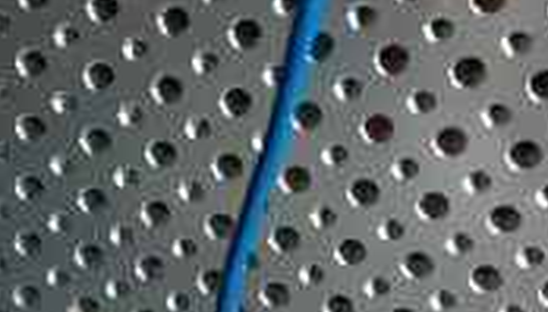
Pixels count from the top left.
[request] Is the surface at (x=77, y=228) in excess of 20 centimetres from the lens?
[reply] yes
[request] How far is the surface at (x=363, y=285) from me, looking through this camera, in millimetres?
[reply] about 286 millimetres
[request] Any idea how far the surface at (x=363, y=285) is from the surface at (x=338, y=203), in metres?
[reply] about 0.028 metres
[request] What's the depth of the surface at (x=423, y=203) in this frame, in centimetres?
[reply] about 27.7 centimetres
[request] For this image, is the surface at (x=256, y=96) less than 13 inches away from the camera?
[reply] yes
